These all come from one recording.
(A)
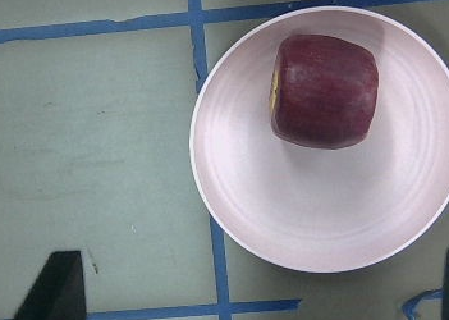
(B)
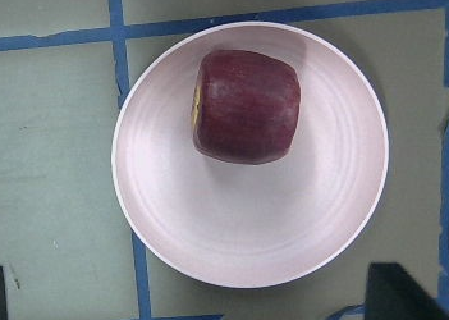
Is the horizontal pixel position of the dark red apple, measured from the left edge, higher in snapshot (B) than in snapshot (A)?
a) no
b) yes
a
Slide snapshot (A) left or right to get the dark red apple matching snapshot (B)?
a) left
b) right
a
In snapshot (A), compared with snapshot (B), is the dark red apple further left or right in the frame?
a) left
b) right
b
